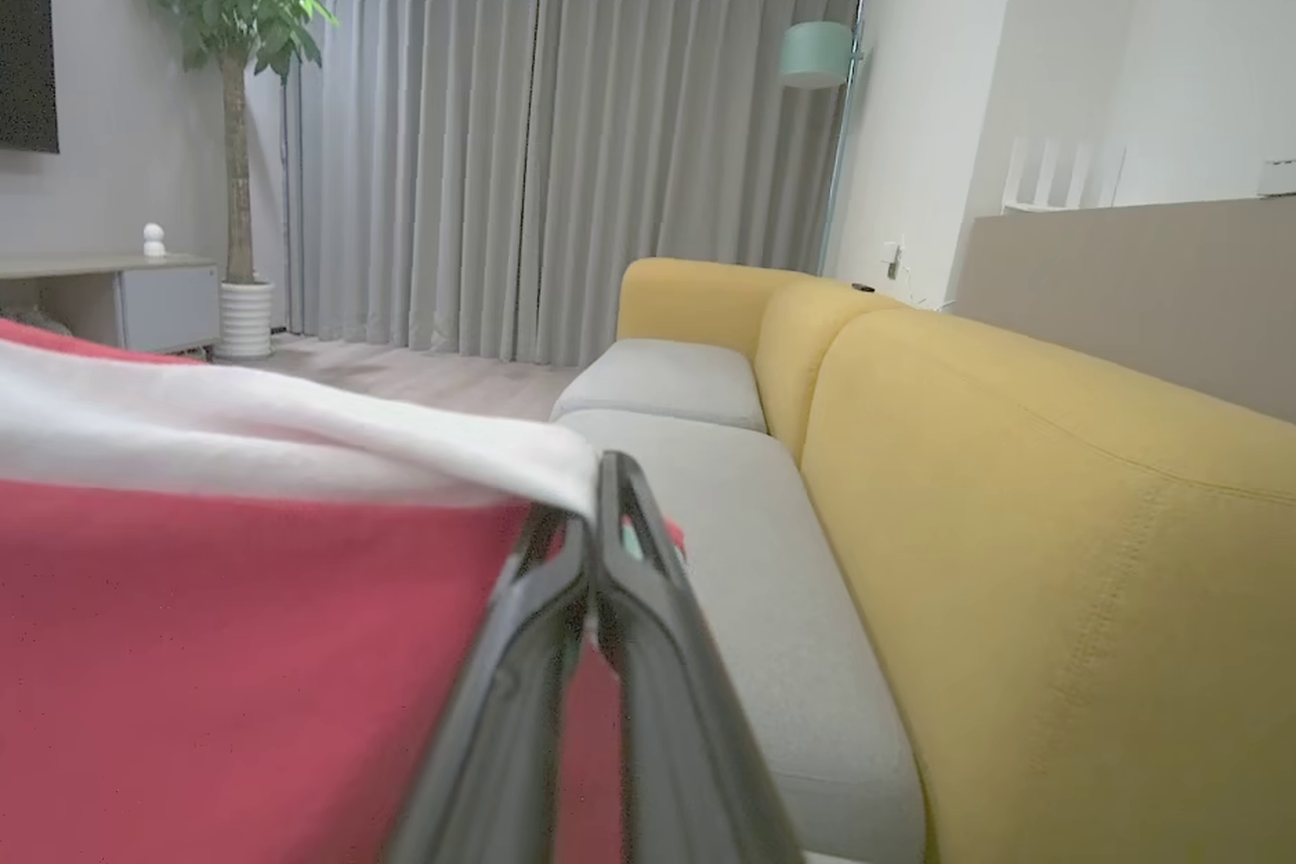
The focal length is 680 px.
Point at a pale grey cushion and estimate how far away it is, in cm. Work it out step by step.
Position in the image: (656, 378)
Endpoints: (577, 378), (756, 388)
Size in pixels = √((756 − 577)² + (388 − 378)²) = 179 px
True size ≈ 54.8 cm
Depth = focal length × true size / size in pixels = 680 × 54.8 / 179 = 208.2 cm
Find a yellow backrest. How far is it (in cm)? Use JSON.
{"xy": [1159, 585], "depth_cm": 46.2}
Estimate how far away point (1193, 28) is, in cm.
125.0
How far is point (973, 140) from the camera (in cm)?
158.5
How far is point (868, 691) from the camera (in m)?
0.692
